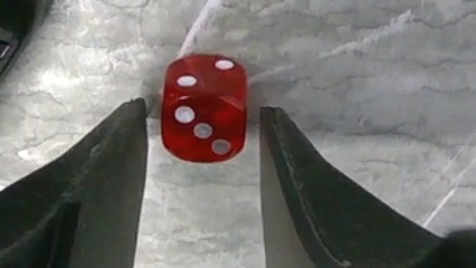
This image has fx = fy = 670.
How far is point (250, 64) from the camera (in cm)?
15.1
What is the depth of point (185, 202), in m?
0.17
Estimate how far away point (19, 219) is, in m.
0.08
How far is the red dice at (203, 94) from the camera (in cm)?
14.4
